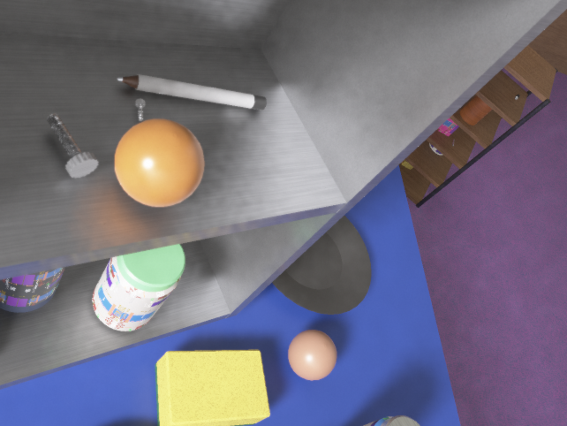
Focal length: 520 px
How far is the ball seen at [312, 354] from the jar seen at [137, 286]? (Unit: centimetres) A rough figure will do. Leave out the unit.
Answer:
23
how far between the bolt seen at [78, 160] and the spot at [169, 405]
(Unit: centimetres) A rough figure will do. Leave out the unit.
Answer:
29
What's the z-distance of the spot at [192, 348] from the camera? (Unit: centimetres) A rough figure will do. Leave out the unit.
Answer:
59
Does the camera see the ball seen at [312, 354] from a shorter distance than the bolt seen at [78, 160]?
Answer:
No
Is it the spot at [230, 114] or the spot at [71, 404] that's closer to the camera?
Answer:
spot at [230, 114]
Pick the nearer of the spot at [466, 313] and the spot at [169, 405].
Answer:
spot at [169, 405]
